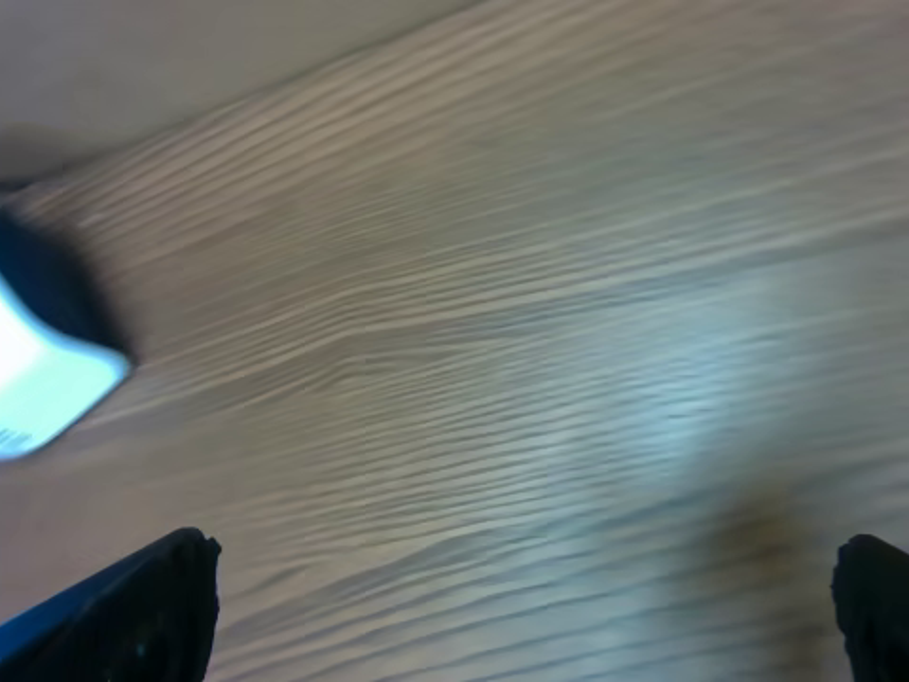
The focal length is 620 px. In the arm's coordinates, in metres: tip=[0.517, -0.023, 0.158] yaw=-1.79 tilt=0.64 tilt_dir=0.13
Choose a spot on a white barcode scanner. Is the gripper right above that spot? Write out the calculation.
White barcode scanner: pixel (36, 360)
Going straight down, the gripper lands at: (641, 489)
Gap right in the image ≈ -0.279 m
Gap up in the image ≈ 0.054 m
Image right, in the arm's axes = (cos(yaw), sin(yaw)) = (cos(-1.79), sin(-1.79)) = (-0.217, -0.976)
Image up, in the arm's axes = (-sin(yaw), cos(yaw)) = (0.976, -0.217)
Move = gap right × image right + gap up × image up = -0.279 × (-0.217, -0.976) + 0.054 × (0.976, -0.217) = (0.113, 0.261) m
Target = tip + move = (0.517, -0.023) + (0.113, 0.261) = (0.630, 0.238) m
Distance to move = √(0.113² + 0.261²) = 0.284 m
Lined up (within 0.02 m)? 0.284 ≥ 0.02, so no
